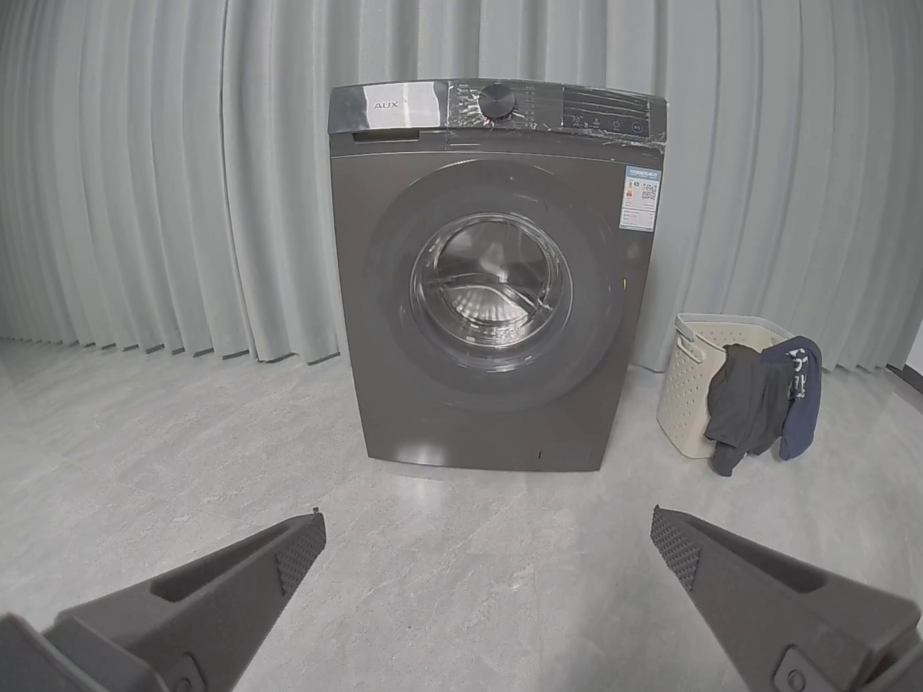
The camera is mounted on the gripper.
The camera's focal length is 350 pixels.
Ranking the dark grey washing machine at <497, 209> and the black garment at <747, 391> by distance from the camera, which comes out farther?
black garment

